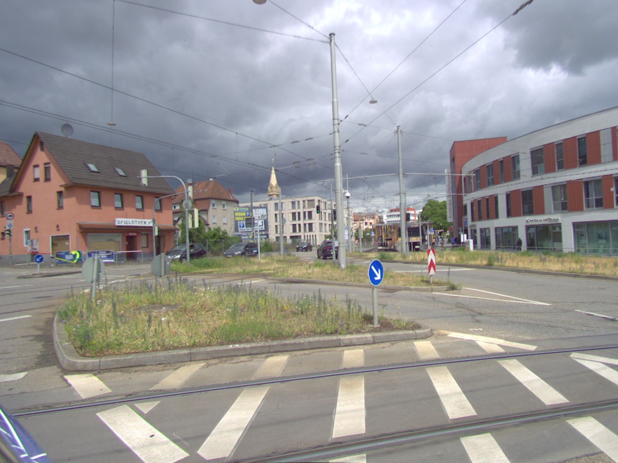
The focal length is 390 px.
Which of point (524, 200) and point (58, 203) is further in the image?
point (524, 200)

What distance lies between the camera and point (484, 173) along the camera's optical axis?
160ft

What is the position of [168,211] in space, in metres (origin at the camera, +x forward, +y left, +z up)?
(39.48, 14.27, 1.97)

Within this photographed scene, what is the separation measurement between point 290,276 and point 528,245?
3546 cm

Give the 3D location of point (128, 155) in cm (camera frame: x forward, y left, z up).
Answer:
(4023, 1869, 769)

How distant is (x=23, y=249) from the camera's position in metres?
34.5

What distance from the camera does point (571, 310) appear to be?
26.7 feet

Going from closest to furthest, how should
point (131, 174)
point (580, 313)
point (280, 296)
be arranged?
point (580, 313), point (280, 296), point (131, 174)

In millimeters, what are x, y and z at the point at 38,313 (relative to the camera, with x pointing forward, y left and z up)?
(8337, 5790, -1711)

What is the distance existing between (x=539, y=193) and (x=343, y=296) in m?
37.3

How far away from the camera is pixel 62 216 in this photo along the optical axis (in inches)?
1254

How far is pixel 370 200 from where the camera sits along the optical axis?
104ft

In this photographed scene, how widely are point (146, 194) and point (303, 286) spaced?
93.5 feet

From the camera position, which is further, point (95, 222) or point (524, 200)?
point (524, 200)

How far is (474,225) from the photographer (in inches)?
2064

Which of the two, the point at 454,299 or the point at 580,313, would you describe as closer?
the point at 580,313

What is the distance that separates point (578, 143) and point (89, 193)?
43907 mm

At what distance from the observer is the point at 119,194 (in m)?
34.6

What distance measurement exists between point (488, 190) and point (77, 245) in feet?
147

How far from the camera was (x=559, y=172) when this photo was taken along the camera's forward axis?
37608 mm

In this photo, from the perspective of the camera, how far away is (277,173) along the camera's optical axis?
753 inches

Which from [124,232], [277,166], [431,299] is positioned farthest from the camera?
[124,232]

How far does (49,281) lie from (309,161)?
1277cm
